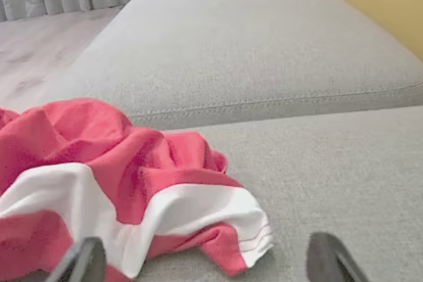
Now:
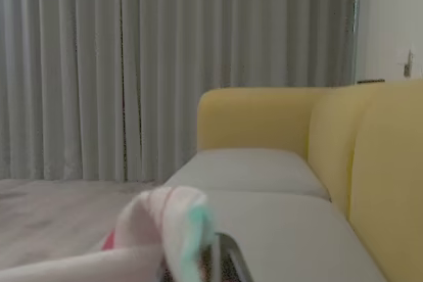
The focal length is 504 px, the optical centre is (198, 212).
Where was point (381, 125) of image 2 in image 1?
out of view
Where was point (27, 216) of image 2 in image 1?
[5, 53]
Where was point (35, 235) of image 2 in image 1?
[21, 67]
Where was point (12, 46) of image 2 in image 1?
out of view
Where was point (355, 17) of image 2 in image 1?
out of view
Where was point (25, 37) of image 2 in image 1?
out of view
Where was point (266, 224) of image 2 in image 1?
out of view
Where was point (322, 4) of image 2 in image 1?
out of view
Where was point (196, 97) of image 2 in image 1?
out of view
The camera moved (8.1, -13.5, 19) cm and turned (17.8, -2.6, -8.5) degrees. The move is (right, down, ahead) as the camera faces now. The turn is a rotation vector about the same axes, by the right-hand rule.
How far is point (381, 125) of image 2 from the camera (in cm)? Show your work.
In image 1: out of view, so can't triangulate
Estimated depth ≈ 111.5 cm
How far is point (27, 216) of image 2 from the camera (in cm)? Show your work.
In image 1: (5, 53)
Lens distortion: small
With the camera's turn undone = (5, 53) rotated by (-17.8, 2.6, 8.5) degrees = (53, 192)
Parallax in x = 53 - 27 = 26 px
Pixels from centre = 53 - 198 = -145 px
Depth = (focal length * move right - pixels from centre * move ahead) / parallax = (504 * 8.1 - (-145) * 19) / 26 = (4082.4 - (-2755)) / 26 = 6837.4 / 26 = 263.0 cm
